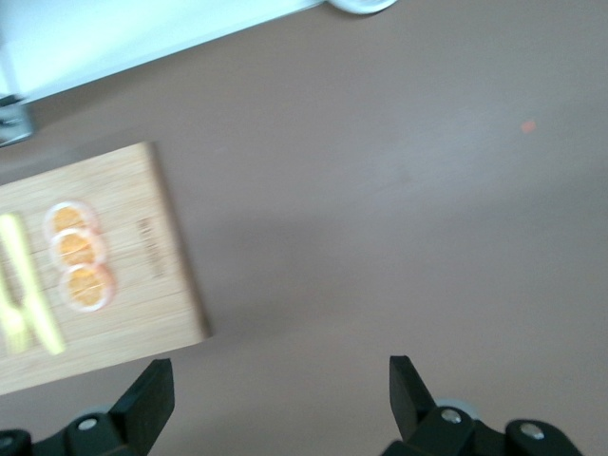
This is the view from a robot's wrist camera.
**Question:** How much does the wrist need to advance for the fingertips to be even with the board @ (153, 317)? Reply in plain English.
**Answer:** Counting only the direction the gripper points, the board @ (153, 317) is ahead of the jaw tips by 9.9 in.

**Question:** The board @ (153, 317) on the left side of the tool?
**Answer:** yes

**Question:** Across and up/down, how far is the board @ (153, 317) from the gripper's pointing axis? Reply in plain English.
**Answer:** The alignment correction needed for the board @ (153, 317) in the gripper frame is 6.4 in left and 2.8 in down.

